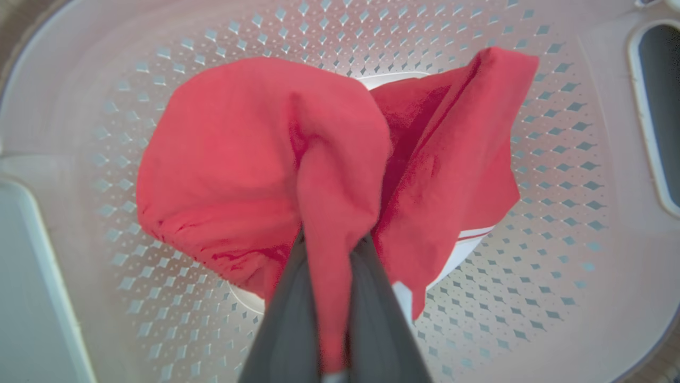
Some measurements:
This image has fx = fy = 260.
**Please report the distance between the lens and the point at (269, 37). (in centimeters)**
14.6 centimeters.

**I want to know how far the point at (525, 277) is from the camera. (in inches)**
7.0 inches.

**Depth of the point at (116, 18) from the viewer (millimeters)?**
99 millimeters.

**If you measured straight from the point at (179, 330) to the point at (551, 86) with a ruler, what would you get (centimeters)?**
27.0 centimeters.

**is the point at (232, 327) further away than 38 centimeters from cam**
No.

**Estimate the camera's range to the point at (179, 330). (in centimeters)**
14.9 centimeters.

